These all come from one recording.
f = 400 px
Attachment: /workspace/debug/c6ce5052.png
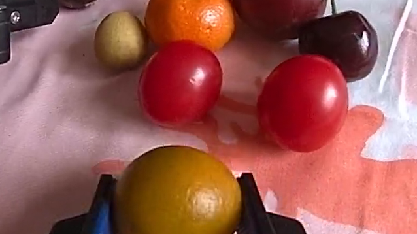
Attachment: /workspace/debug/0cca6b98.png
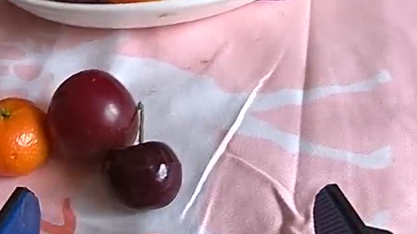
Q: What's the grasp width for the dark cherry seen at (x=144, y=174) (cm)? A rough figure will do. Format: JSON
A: {"answer_cm": 3}
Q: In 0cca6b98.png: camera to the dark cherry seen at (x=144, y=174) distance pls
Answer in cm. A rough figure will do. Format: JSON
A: {"answer_cm": 15}
